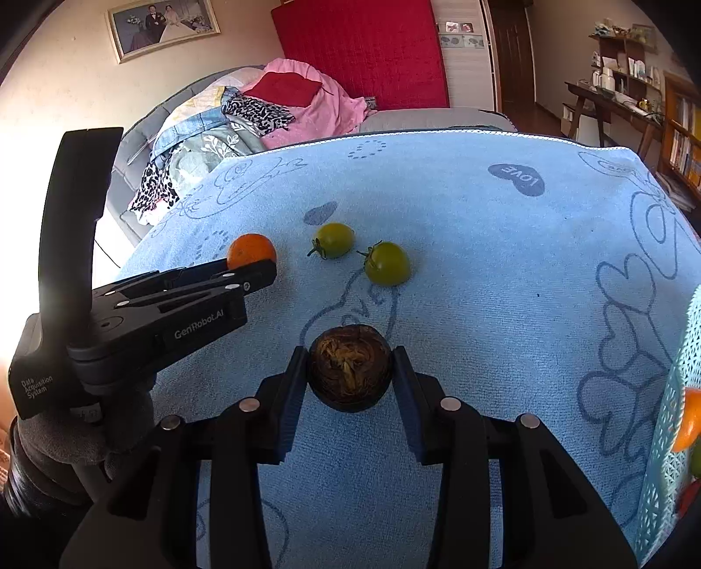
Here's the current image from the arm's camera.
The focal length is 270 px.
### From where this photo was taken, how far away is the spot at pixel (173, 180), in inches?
32.8 inches

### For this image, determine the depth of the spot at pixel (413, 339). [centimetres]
15.6 centimetres

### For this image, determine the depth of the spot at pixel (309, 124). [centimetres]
120.6 centimetres

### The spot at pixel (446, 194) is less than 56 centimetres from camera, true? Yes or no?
Yes

